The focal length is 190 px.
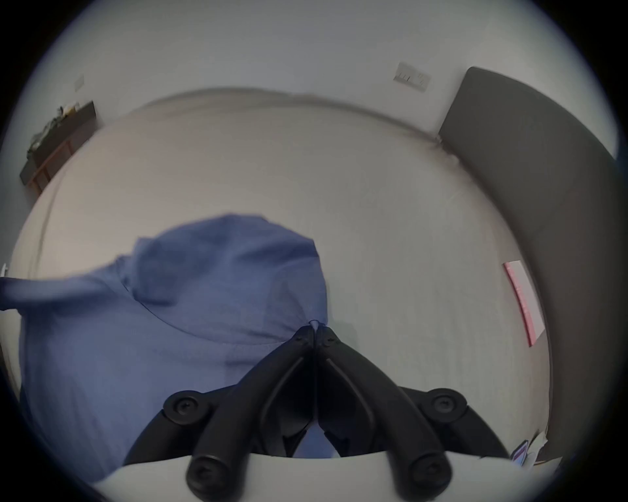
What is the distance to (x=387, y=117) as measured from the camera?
0.673 m

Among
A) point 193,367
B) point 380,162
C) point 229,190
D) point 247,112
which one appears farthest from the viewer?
point 247,112

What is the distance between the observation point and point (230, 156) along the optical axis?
285 mm

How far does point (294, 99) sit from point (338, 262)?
0.720 m

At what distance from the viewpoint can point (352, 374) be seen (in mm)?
64

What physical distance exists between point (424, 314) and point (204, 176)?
0.364 meters

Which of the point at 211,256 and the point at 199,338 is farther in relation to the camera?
the point at 211,256

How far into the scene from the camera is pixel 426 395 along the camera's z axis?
0.050m

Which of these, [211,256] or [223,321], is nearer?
[223,321]

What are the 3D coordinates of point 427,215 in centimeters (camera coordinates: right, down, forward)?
(20.6, -6.5, 29.4)

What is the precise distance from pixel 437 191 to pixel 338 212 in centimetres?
29.6

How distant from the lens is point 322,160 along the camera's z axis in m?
0.320

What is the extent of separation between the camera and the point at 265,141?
1.087ft

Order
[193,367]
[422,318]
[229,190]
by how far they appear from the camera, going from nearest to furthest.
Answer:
1. [193,367]
2. [422,318]
3. [229,190]

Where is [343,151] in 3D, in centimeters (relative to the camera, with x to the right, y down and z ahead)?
(6.5, -21.2, 35.7)

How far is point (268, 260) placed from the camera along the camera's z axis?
6.65 inches

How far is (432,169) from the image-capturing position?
0.437 meters

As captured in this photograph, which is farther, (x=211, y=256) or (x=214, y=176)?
(x=214, y=176)

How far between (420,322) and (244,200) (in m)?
0.267

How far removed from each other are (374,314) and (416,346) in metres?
0.064

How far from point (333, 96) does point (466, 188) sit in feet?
2.321

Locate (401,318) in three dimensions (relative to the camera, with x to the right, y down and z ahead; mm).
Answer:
(97, 74, 183)

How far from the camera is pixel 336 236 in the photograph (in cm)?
22.7
